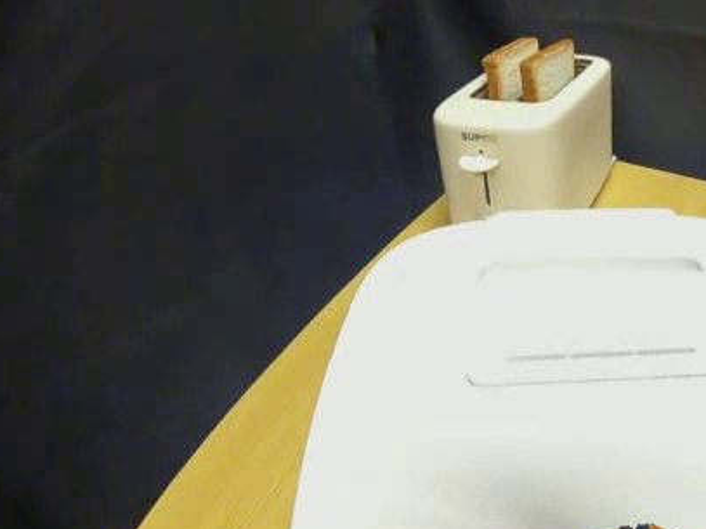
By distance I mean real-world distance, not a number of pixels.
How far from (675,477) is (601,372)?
0.06m

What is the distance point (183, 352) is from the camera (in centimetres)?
80.5

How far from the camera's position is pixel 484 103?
0.44m

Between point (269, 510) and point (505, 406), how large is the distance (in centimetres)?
24.6

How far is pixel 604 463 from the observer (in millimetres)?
164

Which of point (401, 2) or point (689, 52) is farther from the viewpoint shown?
point (401, 2)

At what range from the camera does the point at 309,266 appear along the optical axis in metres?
0.88

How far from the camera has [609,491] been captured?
0.508 feet

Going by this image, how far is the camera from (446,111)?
448 mm

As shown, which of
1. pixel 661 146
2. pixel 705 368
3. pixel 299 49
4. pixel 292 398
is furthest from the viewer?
pixel 299 49

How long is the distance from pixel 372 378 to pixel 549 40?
1.890ft

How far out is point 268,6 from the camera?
670mm

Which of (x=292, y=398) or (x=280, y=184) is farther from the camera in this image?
(x=280, y=184)

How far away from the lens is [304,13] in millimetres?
700

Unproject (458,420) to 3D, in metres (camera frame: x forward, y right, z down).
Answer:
(0.201, 0.037, 0.067)

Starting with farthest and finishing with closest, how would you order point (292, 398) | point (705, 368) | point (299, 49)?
point (299, 49) → point (292, 398) → point (705, 368)

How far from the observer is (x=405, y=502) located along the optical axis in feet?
0.59

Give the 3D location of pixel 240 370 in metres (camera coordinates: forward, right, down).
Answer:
(0.872, -0.193, 0.177)

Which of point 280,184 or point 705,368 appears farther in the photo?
point 280,184

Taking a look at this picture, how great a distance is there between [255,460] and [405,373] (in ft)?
0.77

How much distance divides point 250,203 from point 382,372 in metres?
0.60

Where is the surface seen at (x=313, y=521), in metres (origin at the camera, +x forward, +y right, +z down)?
(0.181, -0.024, 0.098)

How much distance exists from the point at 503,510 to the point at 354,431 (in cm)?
6.8
